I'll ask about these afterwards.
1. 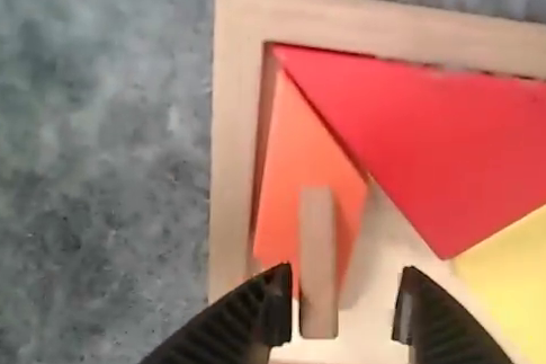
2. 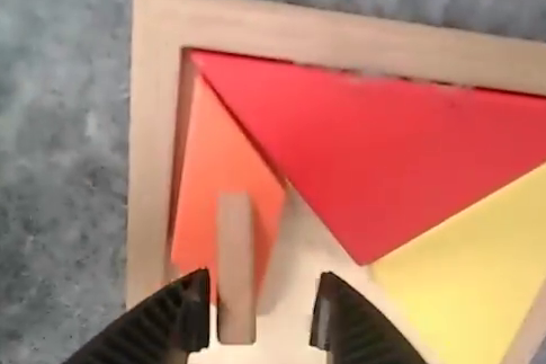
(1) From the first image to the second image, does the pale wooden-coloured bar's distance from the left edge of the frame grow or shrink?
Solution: shrink
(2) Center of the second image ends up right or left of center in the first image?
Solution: right
